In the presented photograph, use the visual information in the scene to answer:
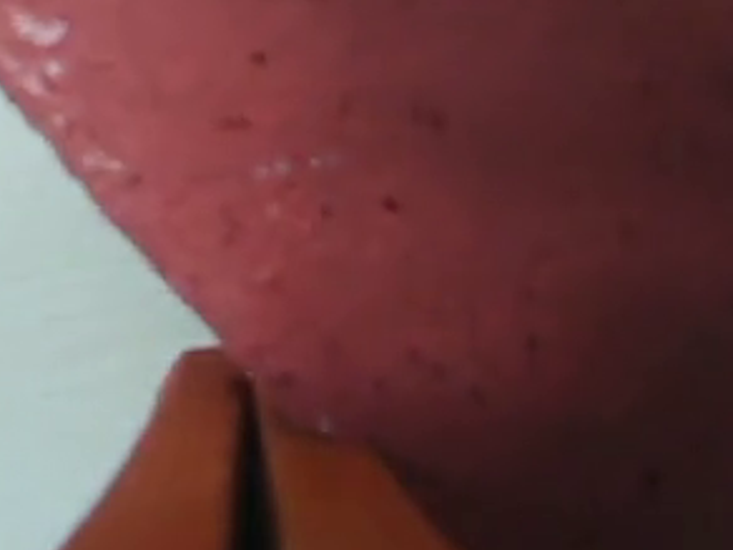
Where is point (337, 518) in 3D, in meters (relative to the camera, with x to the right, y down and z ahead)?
(-0.002, 0.016, 0.087)

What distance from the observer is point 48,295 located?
217mm

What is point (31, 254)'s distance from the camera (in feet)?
0.705

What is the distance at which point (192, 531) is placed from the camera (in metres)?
0.085

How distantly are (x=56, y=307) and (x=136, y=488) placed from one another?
0.133 m

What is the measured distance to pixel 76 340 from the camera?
219mm

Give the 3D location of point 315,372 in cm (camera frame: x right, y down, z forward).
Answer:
(-0.4, 0.8, 10.1)

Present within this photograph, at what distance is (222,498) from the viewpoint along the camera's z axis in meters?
0.090

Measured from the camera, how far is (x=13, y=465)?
21.9 centimetres

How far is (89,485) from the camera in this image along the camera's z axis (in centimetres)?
22.4

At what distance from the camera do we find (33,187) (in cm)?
21.4

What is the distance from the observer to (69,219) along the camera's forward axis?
0.710 feet

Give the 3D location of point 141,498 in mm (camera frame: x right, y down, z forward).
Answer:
(-16, 16, 89)
